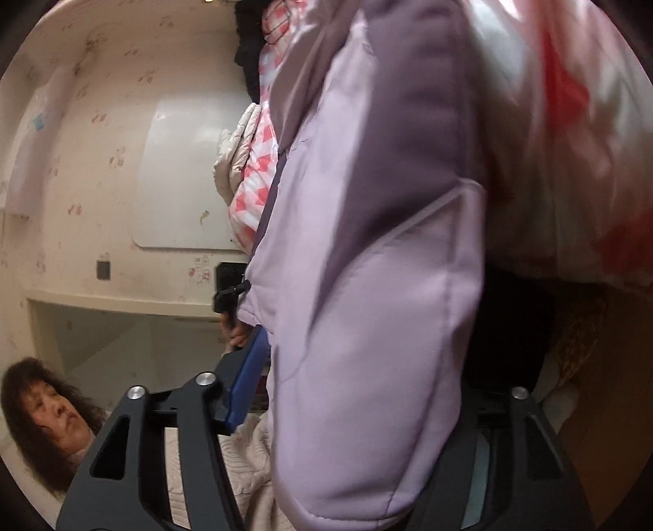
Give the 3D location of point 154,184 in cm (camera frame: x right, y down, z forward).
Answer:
(-82.7, -39.7, 97.5)

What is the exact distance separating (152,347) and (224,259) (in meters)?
0.651

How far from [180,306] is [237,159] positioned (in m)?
0.752

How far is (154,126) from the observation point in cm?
93.1

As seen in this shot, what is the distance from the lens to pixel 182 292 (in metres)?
1.076

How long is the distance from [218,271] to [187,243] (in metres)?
0.571

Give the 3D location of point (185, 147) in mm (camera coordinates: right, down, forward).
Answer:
(-690, -583, 1004)

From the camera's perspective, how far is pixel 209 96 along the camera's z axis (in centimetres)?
100.2

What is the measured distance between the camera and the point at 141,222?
96.9 cm

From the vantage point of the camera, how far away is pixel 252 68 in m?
0.868

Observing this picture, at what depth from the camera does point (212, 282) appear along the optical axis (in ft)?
3.682

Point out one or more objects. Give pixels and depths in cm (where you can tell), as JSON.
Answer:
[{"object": "cream wall", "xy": [101, 123]}, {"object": "beige quilted garment", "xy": [232, 155], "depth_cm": 79.0}]

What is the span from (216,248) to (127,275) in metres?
0.500

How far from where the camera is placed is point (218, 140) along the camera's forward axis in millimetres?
1051

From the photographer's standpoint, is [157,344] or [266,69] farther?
[157,344]

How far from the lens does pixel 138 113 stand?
0.884 metres
